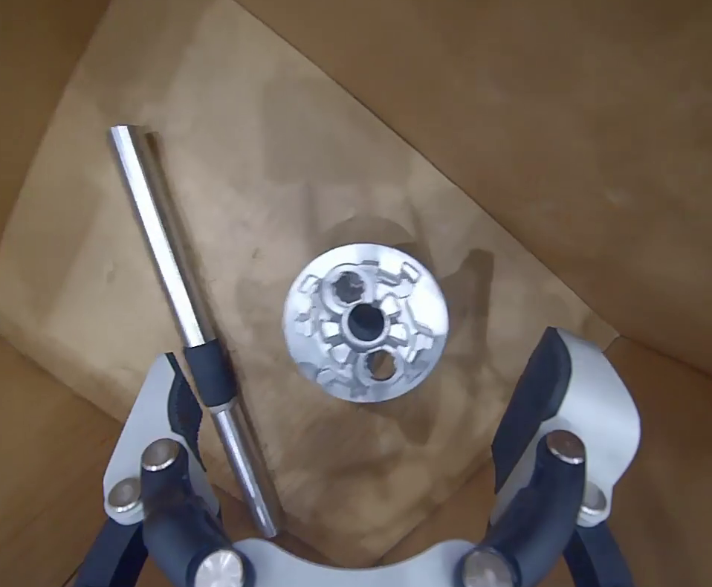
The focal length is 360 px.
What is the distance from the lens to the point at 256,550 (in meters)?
0.060

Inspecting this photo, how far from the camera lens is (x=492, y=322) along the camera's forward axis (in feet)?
0.594

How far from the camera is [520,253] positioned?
6.83 inches

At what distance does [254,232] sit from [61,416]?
145mm

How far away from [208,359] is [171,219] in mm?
69

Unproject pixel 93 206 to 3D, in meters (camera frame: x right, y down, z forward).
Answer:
(-0.134, -0.043, 0.186)

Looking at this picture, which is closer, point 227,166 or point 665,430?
point 665,430

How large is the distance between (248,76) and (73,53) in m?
0.081

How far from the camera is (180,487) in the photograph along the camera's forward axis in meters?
0.074

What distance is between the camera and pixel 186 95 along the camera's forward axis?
17.1 cm

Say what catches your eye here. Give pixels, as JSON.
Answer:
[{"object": "black band", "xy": [211, 374]}]

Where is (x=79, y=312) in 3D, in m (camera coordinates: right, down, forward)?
(-0.152, 0.012, 0.198)

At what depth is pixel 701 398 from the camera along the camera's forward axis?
0.112 metres

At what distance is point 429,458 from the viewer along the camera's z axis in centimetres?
19.9

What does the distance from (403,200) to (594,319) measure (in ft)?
0.371

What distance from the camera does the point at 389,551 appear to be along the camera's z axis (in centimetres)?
21.5

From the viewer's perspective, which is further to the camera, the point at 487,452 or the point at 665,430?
the point at 487,452

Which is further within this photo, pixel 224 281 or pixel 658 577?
pixel 224 281
